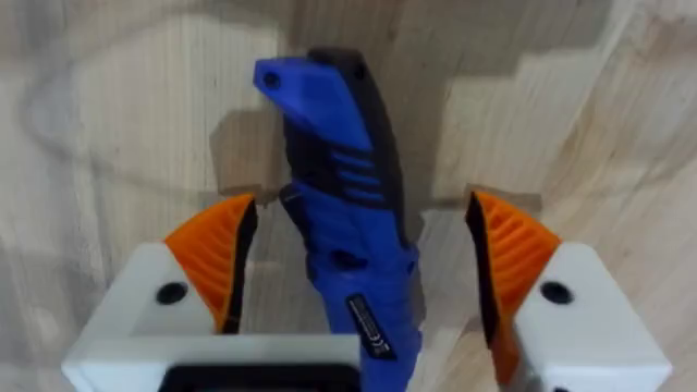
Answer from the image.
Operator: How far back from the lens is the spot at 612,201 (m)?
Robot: 0.208m
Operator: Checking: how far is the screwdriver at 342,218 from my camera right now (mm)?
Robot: 174mm
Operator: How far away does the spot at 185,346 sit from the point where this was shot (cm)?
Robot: 12.3cm
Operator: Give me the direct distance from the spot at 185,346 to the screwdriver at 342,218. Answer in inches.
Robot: 3.1in
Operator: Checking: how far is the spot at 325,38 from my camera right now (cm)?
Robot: 17.4cm
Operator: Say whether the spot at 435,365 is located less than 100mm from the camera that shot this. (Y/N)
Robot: N
